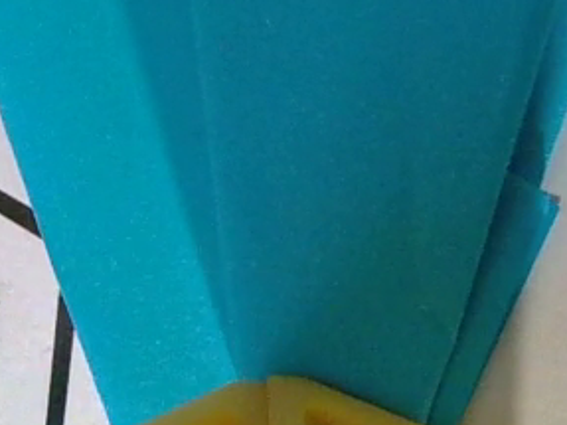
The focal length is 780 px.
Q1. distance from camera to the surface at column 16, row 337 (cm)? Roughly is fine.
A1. approximately 13 cm

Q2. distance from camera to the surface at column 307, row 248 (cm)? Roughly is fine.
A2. approximately 9 cm

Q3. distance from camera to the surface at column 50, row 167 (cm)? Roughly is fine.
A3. approximately 11 cm

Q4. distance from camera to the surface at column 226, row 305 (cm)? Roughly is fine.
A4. approximately 10 cm

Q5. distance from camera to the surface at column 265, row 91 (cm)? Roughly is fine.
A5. approximately 8 cm

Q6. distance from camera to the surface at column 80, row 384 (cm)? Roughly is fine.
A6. approximately 12 cm

